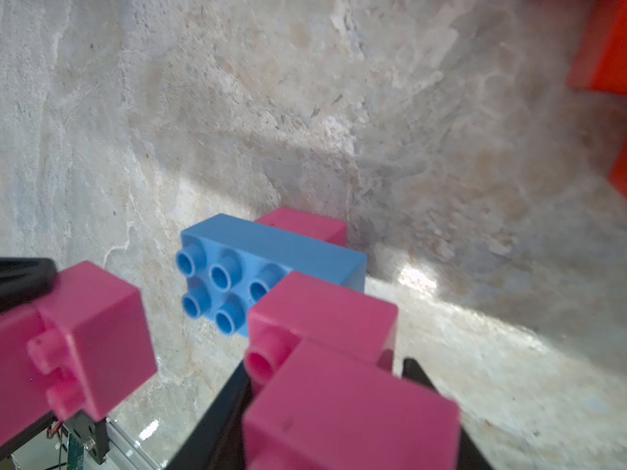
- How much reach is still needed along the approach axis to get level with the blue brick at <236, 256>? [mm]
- 20mm
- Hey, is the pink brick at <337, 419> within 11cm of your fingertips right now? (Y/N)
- Y
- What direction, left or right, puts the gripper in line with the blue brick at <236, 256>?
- Left
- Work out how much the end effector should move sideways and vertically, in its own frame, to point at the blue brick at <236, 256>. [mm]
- Left 32mm, up 26mm
